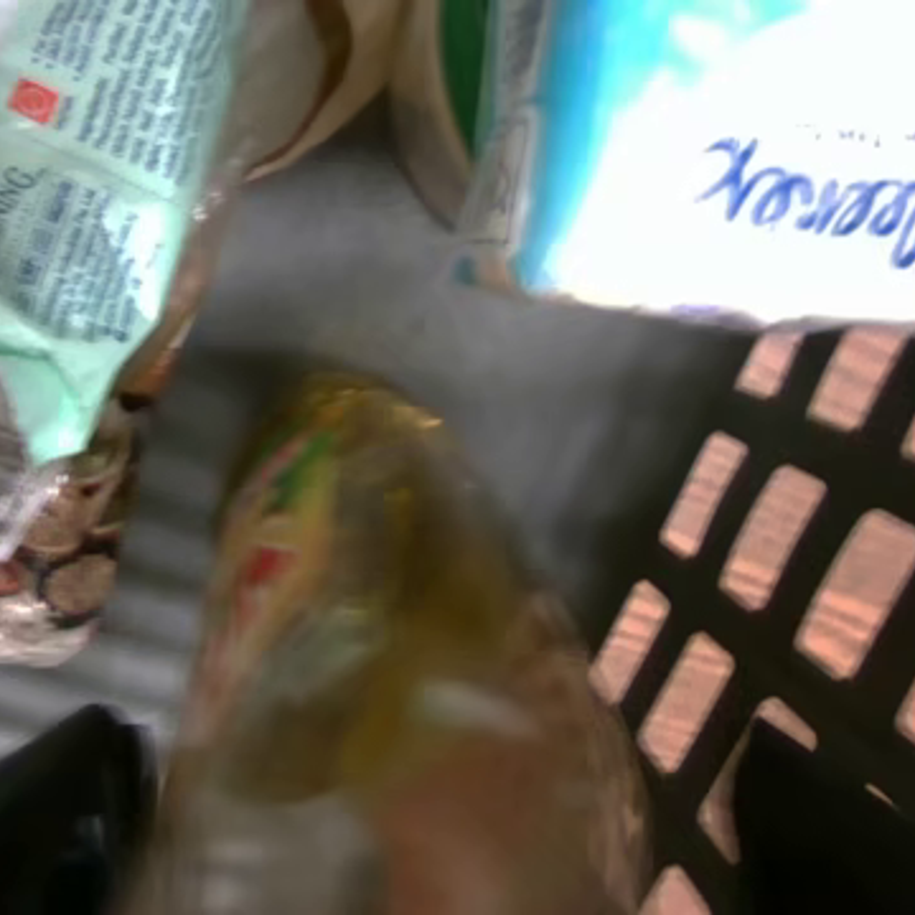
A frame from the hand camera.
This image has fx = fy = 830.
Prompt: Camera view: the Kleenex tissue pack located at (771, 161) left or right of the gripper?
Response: Right.

